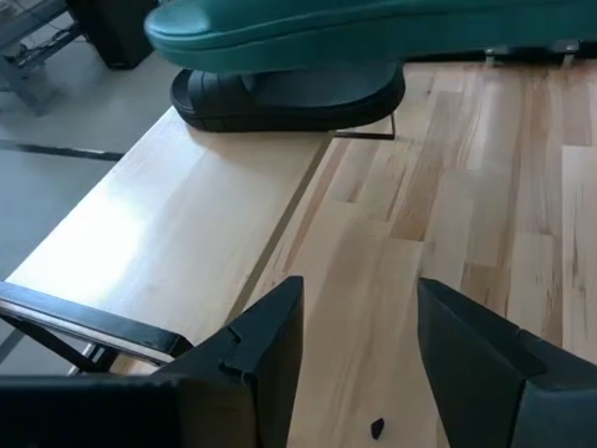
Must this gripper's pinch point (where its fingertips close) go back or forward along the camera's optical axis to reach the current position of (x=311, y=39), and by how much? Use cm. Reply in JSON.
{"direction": "forward", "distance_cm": 11.0}

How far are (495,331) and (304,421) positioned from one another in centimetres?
31.1

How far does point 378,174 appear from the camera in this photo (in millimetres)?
517

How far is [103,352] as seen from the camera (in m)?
0.423

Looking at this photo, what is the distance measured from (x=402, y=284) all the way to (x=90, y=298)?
0.898ft

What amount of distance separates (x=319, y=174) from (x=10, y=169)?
2.773 meters

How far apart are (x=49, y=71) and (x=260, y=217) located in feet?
13.530

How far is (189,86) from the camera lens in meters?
0.370

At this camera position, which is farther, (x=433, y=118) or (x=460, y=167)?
(x=433, y=118)

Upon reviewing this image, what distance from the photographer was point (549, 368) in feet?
0.188

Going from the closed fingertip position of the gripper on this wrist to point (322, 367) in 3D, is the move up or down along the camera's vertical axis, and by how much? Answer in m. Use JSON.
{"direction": "down", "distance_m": 0.112}

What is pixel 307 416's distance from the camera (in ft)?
1.129

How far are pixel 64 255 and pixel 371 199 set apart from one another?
1.058 ft

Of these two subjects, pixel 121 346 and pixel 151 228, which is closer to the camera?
pixel 121 346

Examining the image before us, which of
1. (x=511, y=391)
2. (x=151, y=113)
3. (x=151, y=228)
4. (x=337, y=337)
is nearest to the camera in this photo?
(x=511, y=391)

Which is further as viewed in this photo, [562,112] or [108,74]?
[108,74]

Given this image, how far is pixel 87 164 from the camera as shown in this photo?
2.455 m

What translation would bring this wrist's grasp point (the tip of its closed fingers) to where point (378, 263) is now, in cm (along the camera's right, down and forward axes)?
(6.8, 2.2, 31.8)

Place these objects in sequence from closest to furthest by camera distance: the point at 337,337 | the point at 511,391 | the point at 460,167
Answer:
the point at 511,391 < the point at 337,337 < the point at 460,167

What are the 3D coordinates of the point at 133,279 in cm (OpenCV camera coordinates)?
(-11.5, 3.9, 29.2)

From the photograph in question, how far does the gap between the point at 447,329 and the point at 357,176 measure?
45.4cm

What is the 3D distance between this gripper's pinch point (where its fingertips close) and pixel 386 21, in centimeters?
15.7

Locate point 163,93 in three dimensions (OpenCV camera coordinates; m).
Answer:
(-0.918, -0.891, 2.840)

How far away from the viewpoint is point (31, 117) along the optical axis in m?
3.064

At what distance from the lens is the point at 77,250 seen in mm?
328

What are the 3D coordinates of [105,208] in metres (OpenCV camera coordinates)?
(-0.165, -0.013, 0.358)

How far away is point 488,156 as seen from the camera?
0.489 metres
